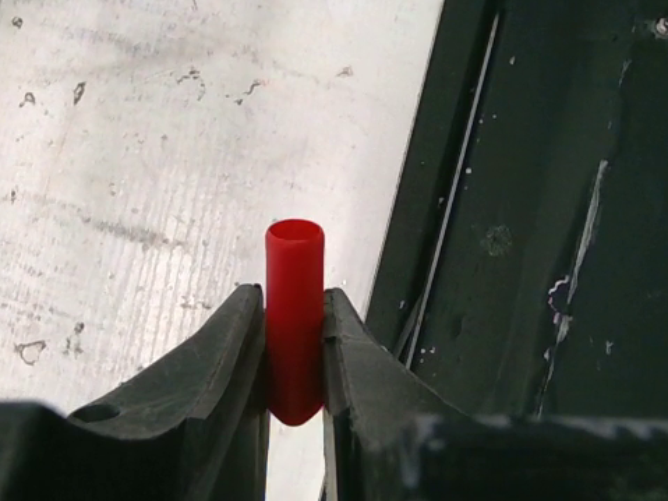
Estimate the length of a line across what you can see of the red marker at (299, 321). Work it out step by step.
Real size ~ 1.0 cm
Edge pixels: (266, 321), (321, 322)
Apparent size = sqrt((321 - 266)**2 + (322 - 321)**2) = 55 px
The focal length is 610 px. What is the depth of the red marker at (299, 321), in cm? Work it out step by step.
Distance from the camera = focal length * real size / apparent size = 610 * 1.0 / 55 = 11.1 cm
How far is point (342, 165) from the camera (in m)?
0.285
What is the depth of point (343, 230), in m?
0.283
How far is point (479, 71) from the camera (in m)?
0.290
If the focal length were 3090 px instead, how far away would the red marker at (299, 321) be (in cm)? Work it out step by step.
Distance from the camera = focal length * real size / apparent size = 3090 * 1.0 / 55 = 56.2 cm
